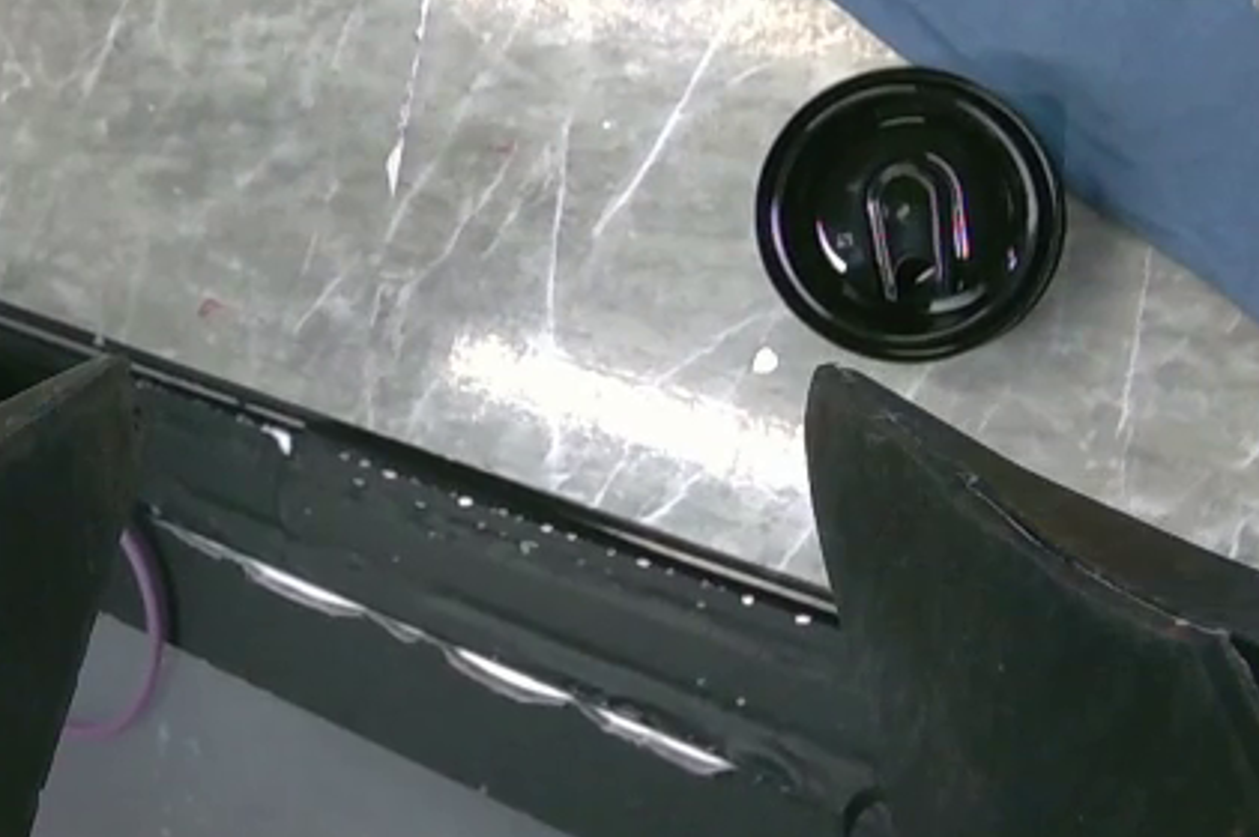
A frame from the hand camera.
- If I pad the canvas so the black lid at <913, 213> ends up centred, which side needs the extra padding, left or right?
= right
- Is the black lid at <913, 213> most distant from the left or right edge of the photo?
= left
